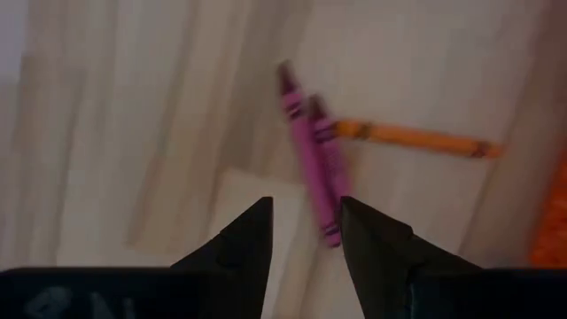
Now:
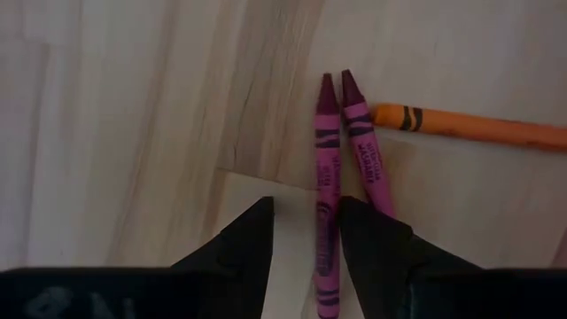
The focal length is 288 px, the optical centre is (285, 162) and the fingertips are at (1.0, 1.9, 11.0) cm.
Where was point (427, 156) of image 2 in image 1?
[374, 157]
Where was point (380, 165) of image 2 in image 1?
[341, 164]
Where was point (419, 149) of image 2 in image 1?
[368, 152]
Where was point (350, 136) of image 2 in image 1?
[318, 143]
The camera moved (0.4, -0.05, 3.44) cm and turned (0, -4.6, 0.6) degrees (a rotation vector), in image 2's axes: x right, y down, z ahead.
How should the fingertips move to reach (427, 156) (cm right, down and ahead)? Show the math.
Match in image 1: (374, 157)
Lens distortion: small
Corrected for the turn = (374, 157) rotated by (0, 4.6, -0.6) degrees = (400, 156)
Shift in x = 400 - 427 = -27 px
Pixels from centre = 400 - 285 = 115 px
Depth = (focal length × move right - pixels from centre × move ahead) / shift = (288 × 0.4 - 115 × 3.44) / (-27) = (115.2 - 395.6) / (-27) = -280.4 / (-27) = 10.4 cm
Right of the camera = (x - centre x) × depth / focal length = (427 - 285) × 10.4 / 288 = 5.1 cm
Down from the camera = (y - centre y) × depth / focal length = (156 - 162) × 10.4 / 288 = -0.2 cm
Offset = (right, down, depth) - fingertips = (5.1, -0.2, 10.4) - (1.0, 1.9, 11.0) = (4.1, -2.1, -0.6) cm
If I closed now, would that point be between the fingertips? no
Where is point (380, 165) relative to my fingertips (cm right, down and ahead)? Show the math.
Match in image 1: (341, 164)
Lens distortion: small
Corrected for the turn = (341, 164) rotated by (0, 4.6, -0.6) degrees = (365, 163)
Shift in x = 365 - 380 = -15 px
Pixels from centre = 365 - 285 = 80 px
Depth = (focal length × move right - pixels from centre × move ahead) / shift = (288 × 0.4 - 80 × 3.44) / (-15) = (115.2 - 275.2) / (-15) = -160 / (-15) = 10.7 cm
Right of the camera = (x - centre x) × depth / focal length = (380 - 285) × 10.7 / 288 = 3.5 cm
Down from the camera = (y - centre y) × depth / focal length = (165 - 162) × 10.7 / 288 = 0.1 cm
Offset = (right, down, depth) - fingertips = (3.5, 0.1, 10.7) - (1.0, 1.9, 11.0) = (2.5, -1.8, -0.3) cm
If I closed now, would that point be between the fingertips? maybe
